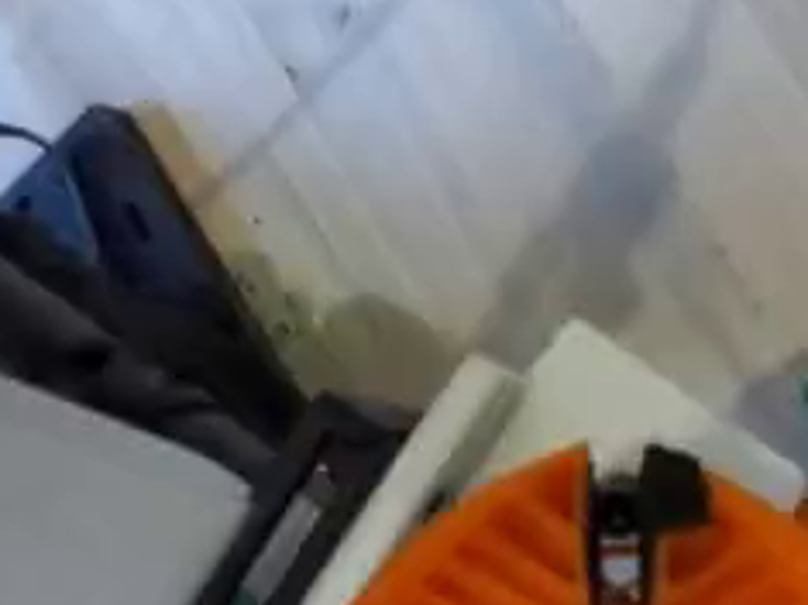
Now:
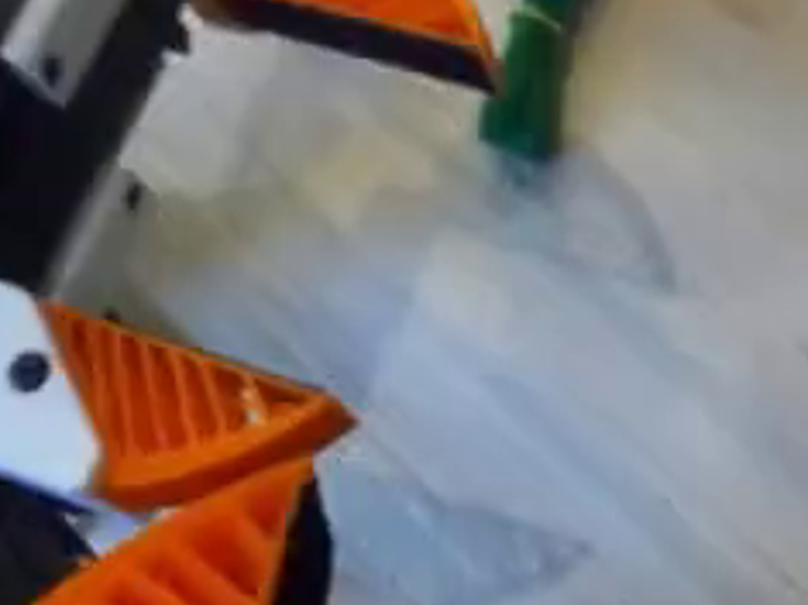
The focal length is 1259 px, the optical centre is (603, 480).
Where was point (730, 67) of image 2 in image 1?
out of view
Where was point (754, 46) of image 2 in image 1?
out of view
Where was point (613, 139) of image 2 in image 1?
out of view
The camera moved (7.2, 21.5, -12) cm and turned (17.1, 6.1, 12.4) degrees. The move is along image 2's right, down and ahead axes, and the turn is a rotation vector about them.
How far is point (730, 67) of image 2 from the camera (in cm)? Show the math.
Match in image 1: out of view, so can't triangulate
Depth by eye ~ 49.9 cm
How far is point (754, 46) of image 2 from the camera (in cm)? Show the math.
Match in image 1: out of view, so can't triangulate
Depth by eye ~ 49.9 cm
